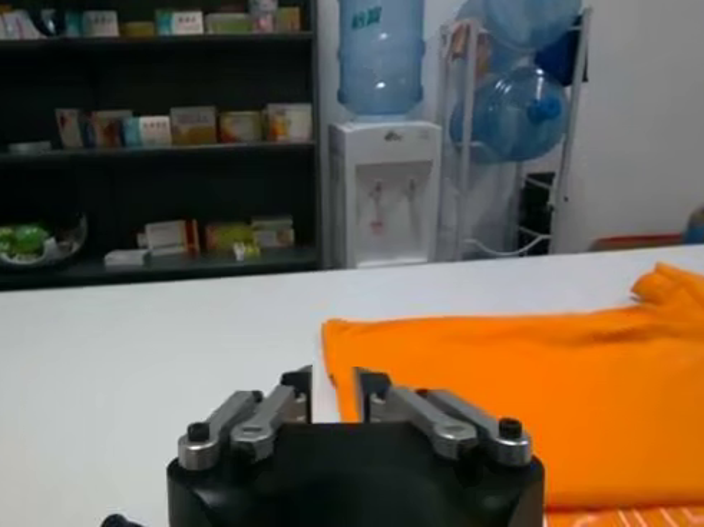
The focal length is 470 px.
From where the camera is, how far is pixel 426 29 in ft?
5.481

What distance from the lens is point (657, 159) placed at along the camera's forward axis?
200.4 centimetres

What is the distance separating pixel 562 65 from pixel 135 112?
1388 millimetres

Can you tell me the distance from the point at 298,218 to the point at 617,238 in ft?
4.473

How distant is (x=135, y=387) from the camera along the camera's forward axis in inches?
14.26

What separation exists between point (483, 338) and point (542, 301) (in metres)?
0.114

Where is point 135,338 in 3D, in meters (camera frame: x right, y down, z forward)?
(-0.206, 0.071, 0.432)

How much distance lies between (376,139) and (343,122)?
0.875 feet

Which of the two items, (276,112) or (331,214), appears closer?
(276,112)

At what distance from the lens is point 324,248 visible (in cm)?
171.1

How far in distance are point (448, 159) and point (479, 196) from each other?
22.2cm

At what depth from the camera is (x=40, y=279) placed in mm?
1423

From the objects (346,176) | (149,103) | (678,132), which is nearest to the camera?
(346,176)

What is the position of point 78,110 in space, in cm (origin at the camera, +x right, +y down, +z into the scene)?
(-90.3, -50.3, 148.3)

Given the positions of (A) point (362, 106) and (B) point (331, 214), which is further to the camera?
(B) point (331, 214)

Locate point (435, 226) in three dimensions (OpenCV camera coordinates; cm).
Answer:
(26.2, -11.6, 153.0)

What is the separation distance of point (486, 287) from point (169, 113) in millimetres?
1423

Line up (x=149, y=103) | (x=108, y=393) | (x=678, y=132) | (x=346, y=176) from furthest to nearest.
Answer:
(x=678, y=132)
(x=149, y=103)
(x=346, y=176)
(x=108, y=393)

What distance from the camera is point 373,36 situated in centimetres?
135.7

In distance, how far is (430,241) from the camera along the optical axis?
5.085 ft

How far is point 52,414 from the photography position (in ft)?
1.082

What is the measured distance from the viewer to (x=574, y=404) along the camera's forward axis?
34.3 cm

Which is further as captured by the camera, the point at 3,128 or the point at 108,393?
the point at 3,128
